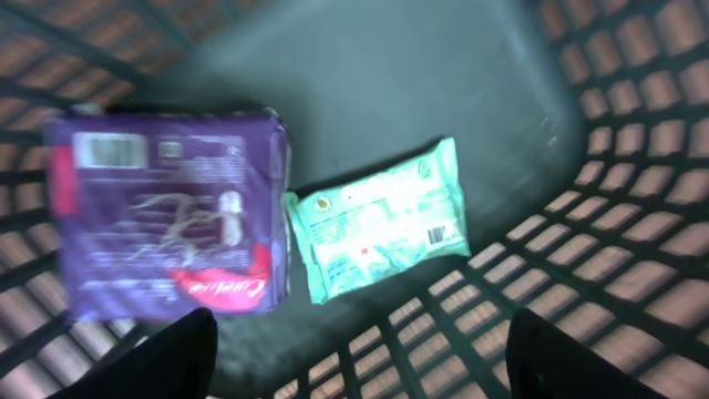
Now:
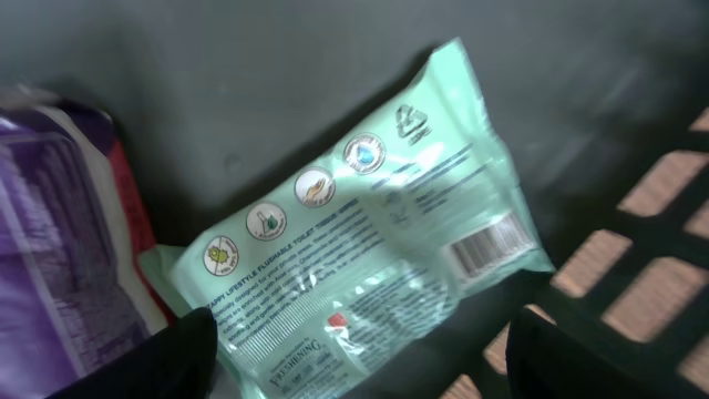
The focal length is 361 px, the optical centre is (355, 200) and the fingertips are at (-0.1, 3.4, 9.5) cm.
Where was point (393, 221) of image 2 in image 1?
[405, 211]
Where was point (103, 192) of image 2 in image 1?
[287, 161]
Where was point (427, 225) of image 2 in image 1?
[419, 217]
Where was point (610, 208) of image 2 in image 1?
[503, 235]
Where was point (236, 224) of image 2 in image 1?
[333, 191]
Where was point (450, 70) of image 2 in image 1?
[447, 151]
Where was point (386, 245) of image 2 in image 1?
[398, 221]
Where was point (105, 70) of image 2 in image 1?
[289, 104]
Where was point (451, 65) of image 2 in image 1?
[448, 149]
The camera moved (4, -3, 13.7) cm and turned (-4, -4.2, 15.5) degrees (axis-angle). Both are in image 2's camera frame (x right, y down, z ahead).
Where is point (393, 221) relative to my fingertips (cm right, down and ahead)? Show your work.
In image 1: (405, 211)
Lens distortion: small
Without the rotation = (405, 211) rotated by (4, 4.2, -15.5) degrees = (430, 168)
Disparity in y = 168 - 221 = -53 px
Pixels from centre = 168 - 200 = -32 px
Depth = (focal length * move down - pixels from centre * move ahead) / disparity = (361 * (-3) - (-32) * 13.7) / (-53) = (-1083 - (-438.4)) / (-53) = -644.6 / (-53) = 12.2 cm
Right of the camera = (x - centre x) * depth / focal length = (393 - 355) * 12.2 / 361 = 1.3 cm
Down from the camera = (y - centre y) * depth / focal length = (221 - 200) * 12.2 / 361 = 0.7 cm
From the fingertips = (right, down, depth) - fingertips = (1.3, 0.7, 12.2) - (-0.1, 3.4, 9.5) = (1.4, -2.7, 2.7) cm
If I closed now, would that point be between the fingertips? no
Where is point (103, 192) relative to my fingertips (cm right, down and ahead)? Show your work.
In image 1: (287, 161)
Lens distortion: small
Without the rotation = (287, 161) rotated by (4, 4.2, -15.5) degrees = (302, 152)
Disparity in x = 302 - 103 = 199 px
Pixels from centre = 302 - 355 = -53 px
Depth = (focal length * move right - pixels from centre * move ahead) / disparity = (361 * 4 - (-53) * 13.7) / 199 = (1444 - (-726.1)) / 199 = 2170.1 / 199 = 10.9 cm
Right of the camera = (x - centre x) * depth / focal length = (103 - 355) * 10.9 / 361 = -7.6 cm
Down from the camera = (y - centre y) * depth / focal length = (192 - 200) * 10.9 / 361 = -0.2 cm
From the fingertips = (right, down, depth) - fingertips = (-7.6, -0.2, 10.9) - (-0.1, 3.4, 9.5) = (-7.5, -3.6, 1.4) cm
If I closed now, would that point be between the fingertips? no
